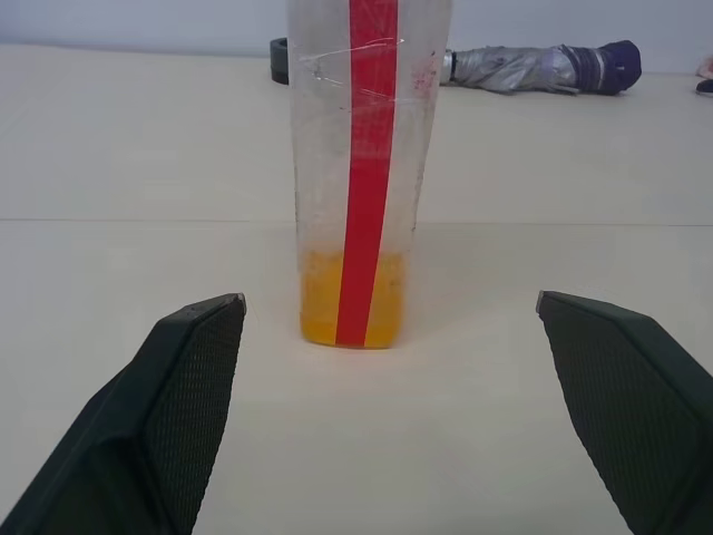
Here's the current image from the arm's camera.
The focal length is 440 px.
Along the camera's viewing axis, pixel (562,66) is 19 in out.
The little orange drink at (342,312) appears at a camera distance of 7 in.
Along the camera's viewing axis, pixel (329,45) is 5 in out.
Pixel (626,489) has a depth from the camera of 3 in.
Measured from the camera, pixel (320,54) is 5 in away.
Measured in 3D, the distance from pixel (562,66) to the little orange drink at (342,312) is 18 in.
